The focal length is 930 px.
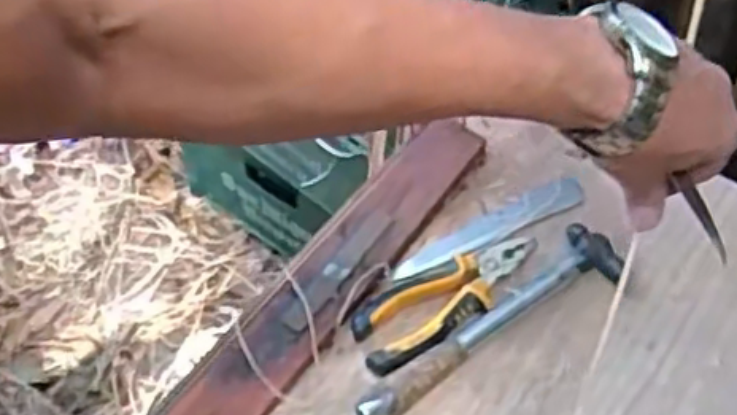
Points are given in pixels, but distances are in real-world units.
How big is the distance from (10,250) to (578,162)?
3.704ft

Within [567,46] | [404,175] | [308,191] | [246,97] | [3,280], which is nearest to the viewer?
[246,97]

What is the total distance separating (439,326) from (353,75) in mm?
336

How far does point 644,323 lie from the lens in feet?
2.263

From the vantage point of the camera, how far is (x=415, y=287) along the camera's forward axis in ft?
2.291

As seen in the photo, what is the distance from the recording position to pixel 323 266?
0.690 m

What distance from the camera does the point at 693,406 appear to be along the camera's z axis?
0.660 m

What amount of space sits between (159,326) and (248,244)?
191 millimetres

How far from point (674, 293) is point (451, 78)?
396mm

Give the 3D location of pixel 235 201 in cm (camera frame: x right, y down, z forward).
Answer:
(-21.7, -1.1, 154.6)

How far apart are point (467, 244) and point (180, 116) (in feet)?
1.292

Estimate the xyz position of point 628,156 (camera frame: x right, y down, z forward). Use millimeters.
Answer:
(126, -25, 442)

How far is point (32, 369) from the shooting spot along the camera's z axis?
144.6 centimetres

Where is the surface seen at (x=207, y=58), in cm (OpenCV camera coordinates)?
(-6.0, -5.6, 35.1)

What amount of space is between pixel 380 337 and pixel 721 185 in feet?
1.043

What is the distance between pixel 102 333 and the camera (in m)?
1.474

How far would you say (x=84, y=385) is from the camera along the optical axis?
143.0 cm

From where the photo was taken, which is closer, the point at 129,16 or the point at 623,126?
the point at 129,16

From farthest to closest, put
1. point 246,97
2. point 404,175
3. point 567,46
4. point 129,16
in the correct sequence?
1. point 404,175
2. point 567,46
3. point 246,97
4. point 129,16

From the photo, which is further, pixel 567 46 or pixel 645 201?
pixel 645 201

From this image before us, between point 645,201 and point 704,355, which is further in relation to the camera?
point 704,355

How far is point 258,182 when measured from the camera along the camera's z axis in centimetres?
142.9

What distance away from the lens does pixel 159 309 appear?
4.877ft
